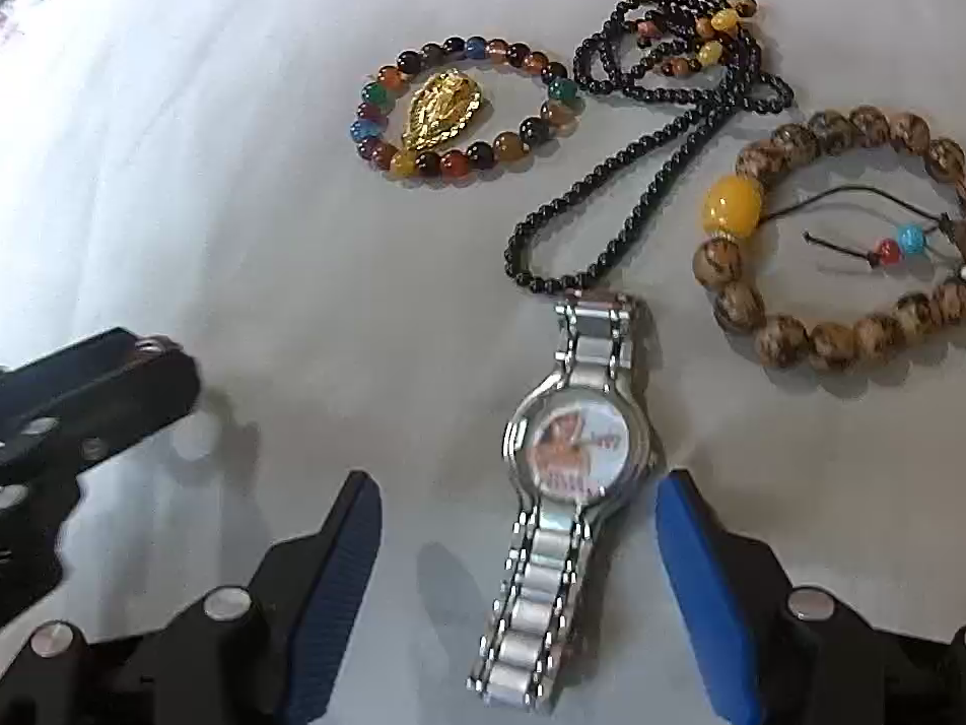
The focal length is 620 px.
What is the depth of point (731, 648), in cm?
7.5
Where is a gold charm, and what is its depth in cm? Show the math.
Pixel: (452, 96)
Edge pixels: (409, 149), (468, 77)
Span in the image = √((468 - 409)² + (149 - 77)²) = 93 px
Real span ≈ 2.8 cm
Distance from the camera = focal length · real span / span in the image = 620 · 2.8 / 93 = 18.7 cm
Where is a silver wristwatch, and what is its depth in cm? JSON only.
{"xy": [580, 436], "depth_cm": 12.9}
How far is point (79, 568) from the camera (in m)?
0.16
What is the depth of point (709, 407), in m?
0.13
